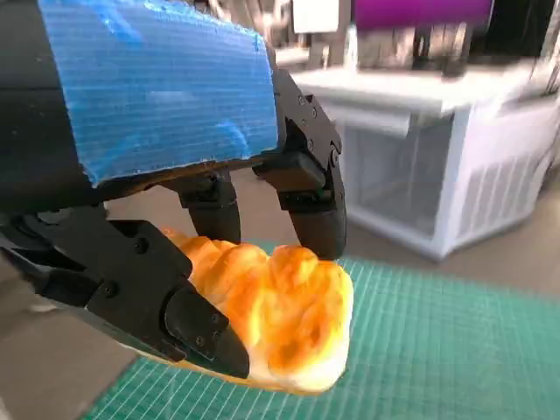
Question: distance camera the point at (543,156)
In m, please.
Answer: ~1.56 metres.

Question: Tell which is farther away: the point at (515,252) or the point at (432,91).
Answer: The point at (515,252).

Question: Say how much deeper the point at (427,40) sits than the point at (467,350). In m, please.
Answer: ~1.21 metres.

